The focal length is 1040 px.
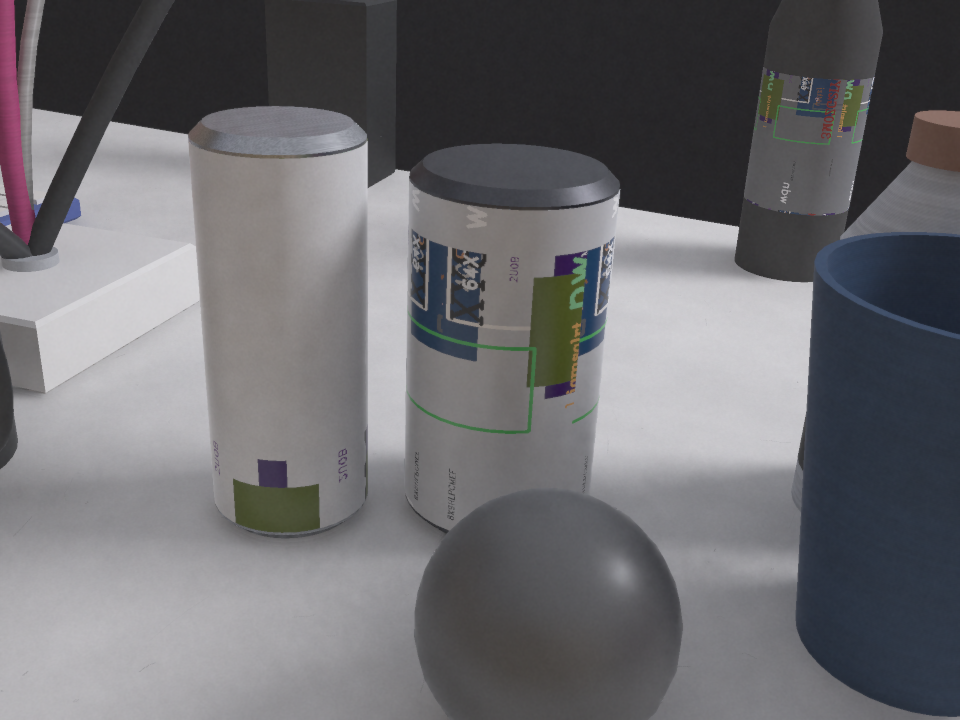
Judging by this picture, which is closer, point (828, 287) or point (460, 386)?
point (828, 287)

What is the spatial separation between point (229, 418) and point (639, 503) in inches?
5.86

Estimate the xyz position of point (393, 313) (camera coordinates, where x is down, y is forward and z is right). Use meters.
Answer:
(-0.024, 0.534, -0.044)

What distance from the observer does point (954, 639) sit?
270mm

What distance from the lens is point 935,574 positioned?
26.2 centimetres

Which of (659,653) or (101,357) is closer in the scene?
(659,653)

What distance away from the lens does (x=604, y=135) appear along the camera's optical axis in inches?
41.73

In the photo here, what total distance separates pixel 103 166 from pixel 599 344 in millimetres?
558

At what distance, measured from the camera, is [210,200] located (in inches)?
11.89

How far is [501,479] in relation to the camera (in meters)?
0.33

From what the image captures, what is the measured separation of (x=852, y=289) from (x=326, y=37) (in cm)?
50.0

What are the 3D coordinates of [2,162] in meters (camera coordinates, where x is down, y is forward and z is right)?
(-0.090, 0.474, -0.217)

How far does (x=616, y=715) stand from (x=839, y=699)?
8.8 centimetres

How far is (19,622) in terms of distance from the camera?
0.996 feet

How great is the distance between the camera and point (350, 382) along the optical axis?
33.3 cm

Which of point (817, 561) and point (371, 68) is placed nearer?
point (817, 561)

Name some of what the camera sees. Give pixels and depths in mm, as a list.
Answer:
- ball (548, 613): 230 mm

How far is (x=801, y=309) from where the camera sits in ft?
1.85
